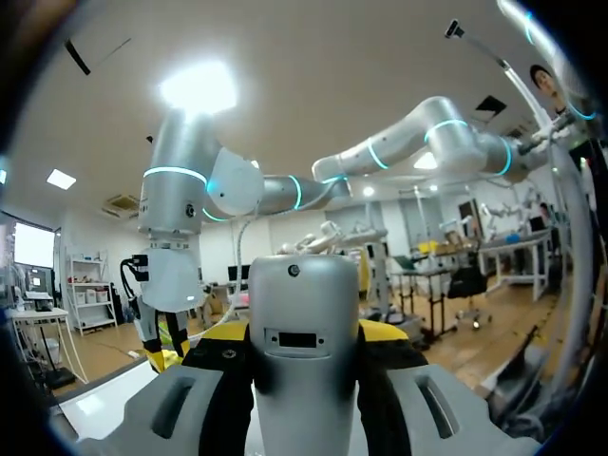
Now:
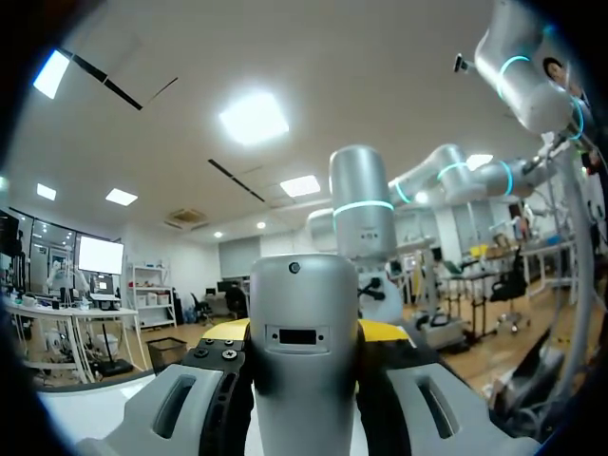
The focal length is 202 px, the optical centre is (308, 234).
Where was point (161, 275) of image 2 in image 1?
[100, 268]
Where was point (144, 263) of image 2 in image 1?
[83, 256]
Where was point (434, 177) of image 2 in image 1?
[419, 137]
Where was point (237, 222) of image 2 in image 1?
hidden
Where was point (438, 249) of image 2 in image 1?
[385, 244]
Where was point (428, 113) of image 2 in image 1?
[390, 103]
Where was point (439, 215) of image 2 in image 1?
[386, 209]
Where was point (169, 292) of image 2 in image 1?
[108, 287]
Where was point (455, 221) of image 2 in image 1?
[404, 217]
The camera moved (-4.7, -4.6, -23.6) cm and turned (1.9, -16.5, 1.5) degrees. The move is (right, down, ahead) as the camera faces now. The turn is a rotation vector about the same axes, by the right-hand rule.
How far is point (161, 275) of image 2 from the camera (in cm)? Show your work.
In image 1: (100, 268)
Lens distortion: too large to triangulate
Depth by eye ~ 401.6 cm
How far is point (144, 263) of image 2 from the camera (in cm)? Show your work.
In image 1: (83, 256)
Lens distortion: too large to triangulate
Depth by eye ~ 359.7 cm
